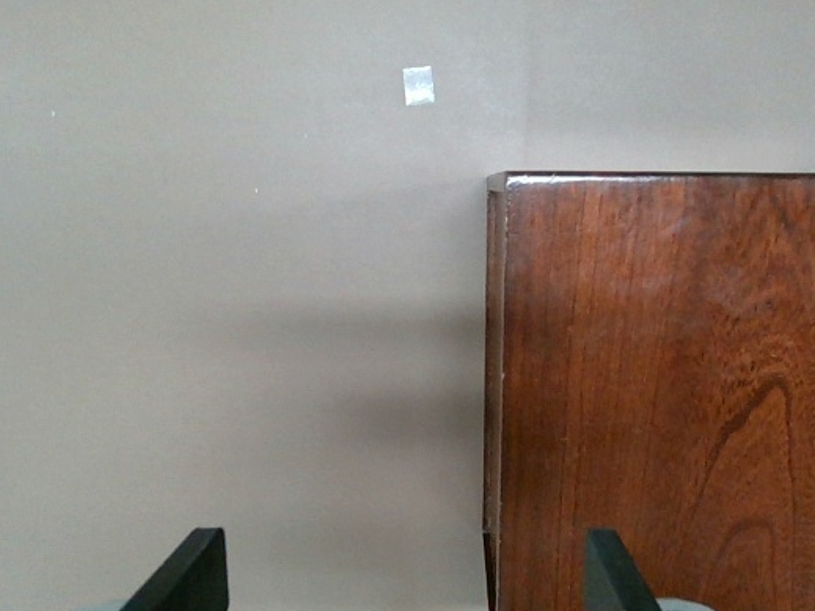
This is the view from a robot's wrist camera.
[request] Along the tool's pointing axis, how far past the tip is the small pale scrap at (x=420, y=91)? Round it.
[reply] Roughly 0.37 metres ahead of the tips.
[request] by how far is the small pale scrap at (x=420, y=91) above or below the gripper axis in the wrist cam image
Round it.
[reply] Go 0.22 metres up.
